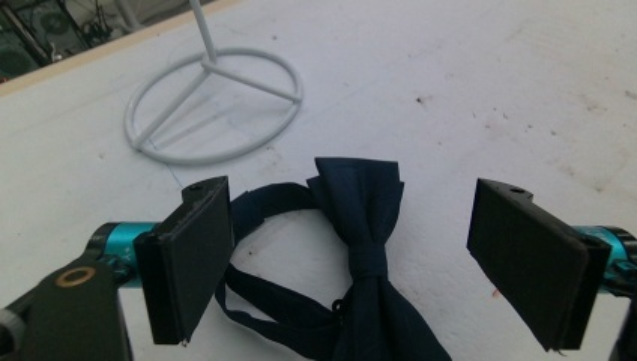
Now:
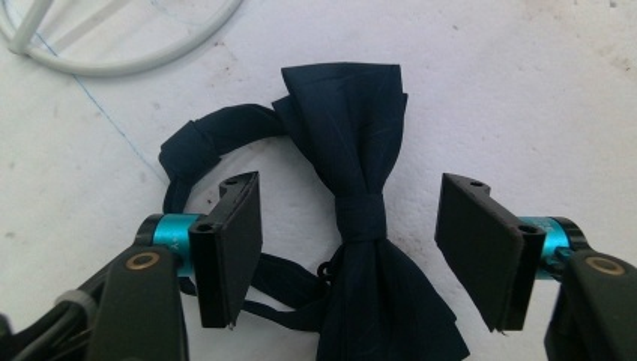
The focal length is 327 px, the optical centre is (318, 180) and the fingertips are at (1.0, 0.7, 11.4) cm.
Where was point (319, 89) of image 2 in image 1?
[340, 172]
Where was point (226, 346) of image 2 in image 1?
out of view
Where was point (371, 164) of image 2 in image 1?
[376, 222]
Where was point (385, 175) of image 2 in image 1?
[387, 233]
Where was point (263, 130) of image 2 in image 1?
[299, 202]
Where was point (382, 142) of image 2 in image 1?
[384, 209]
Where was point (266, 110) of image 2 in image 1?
[302, 187]
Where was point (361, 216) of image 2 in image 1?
[367, 258]
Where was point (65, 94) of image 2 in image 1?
[158, 175]
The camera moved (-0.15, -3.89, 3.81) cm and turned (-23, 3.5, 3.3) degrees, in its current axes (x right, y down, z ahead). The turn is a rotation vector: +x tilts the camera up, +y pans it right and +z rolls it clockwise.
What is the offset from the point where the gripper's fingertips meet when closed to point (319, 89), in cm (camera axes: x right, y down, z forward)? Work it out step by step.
Match in image 1: (340, 172)
Lens distortion: small
Corrected for the turn = (340, 172) rotated by (23, -3.5, -3.3) degrees = (316, 31)
Disparity in y = 31 - 89 = -58 px
Pixels from centre = 31 - 180 = -149 px
Depth = (focal length * move down - pixels from centre * move ahead) / disparity = (327 * (-3.89) - (-149) * 3.81) / (-58) = (-1272.03 - (-567.69)) / (-58) = -704.34 / (-58) = 12.1 cm
Right of the camera = (x - centre x) * depth / focal length = (319 - 318) * 12.1 / 327 = 0.0 cm
Down from the camera = (y - centre y) * depth / focal length = (89 - 180) * 12.1 / 327 = -3.4 cm
From the fingertips = (right, down, depth) - fingertips = (0.0, -3.4, 12.1) - (1.0, 0.7, 11.4) = (-1.0, -4.1, 0.7) cm
Between the fingers? no
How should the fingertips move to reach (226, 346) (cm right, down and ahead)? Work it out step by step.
Match in image 1: out of view, so can't triangulate
Depth by eye: about 12.3 cm
Right of the camera = (x - centre x) * depth / focal length = (226 - 318) * 12.3 / 327 = -3.5 cm
Down from the camera = (y - centre y) * depth / focal length = (346 - 180) * 12.3 / 327 = 6.2 cm
From the fingertips = (right, down, depth) - fingertips = (-3.5, 6.2, 12.3) - (1.0, 0.7, 11.4) = (-4.5, 5.5, 0.9) cm
Between the fingers? no
